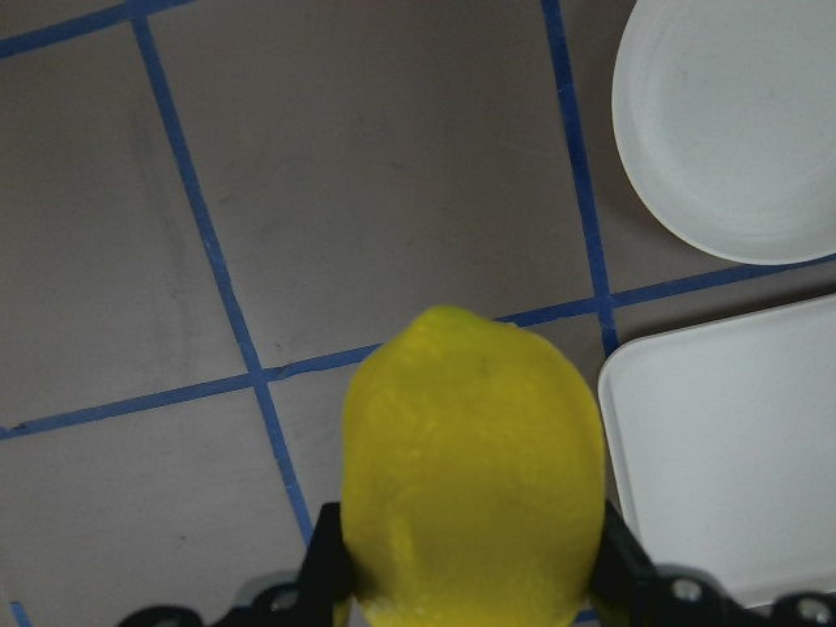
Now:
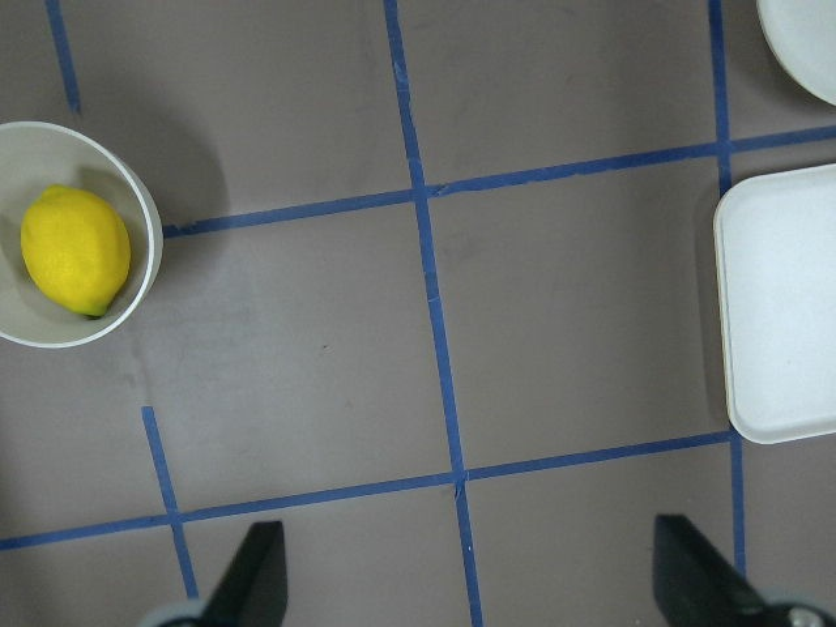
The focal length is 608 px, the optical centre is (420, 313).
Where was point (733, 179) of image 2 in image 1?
[619, 338]
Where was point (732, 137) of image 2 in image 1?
[613, 290]
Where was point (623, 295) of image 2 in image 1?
hidden
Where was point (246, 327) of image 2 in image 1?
[96, 523]
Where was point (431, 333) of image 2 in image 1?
[294, 519]
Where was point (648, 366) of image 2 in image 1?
hidden
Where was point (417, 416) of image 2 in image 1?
hidden
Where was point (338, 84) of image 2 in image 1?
[148, 270]
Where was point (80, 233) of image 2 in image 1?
out of view
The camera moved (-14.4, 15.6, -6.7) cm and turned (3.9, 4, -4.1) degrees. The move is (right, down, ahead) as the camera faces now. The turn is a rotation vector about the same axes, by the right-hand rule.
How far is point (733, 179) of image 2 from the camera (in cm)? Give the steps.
Match in image 1: (619, 338)
Lens distortion: small
Corrected for the turn = (619, 338) rotated by (-3.9, -4, 4.1) degrees = (570, 391)
Shift in y = 391 - 179 = 212 px
Pixels from centre = 391 - 313 = 78 px
Depth = (focal length * move down - pixels from centre * move ahead) / shift = (608 * 15.6 - 78 * (-6.7)) / 212 = (9484.8 - (-522.6)) / 212 = 10007.4 / 212 = 47.2 cm
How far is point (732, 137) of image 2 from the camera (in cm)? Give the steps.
Match in image 1: (613, 290)
Lens distortion: small
Corrected for the turn = (613, 290) rotated by (-3.9, -4, 4.1) degrees = (567, 344)
Shift in y = 344 - 137 = 207 px
Pixels from centre = 344 - 313 = 31 px
Depth = (focal length * move down - pixels from centre * move ahead) / shift = (608 * 15.6 - 31 * (-6.7)) / 207 = (9484.8 - (-207.7)) / 207 = 9692.5 / 207 = 46.8 cm
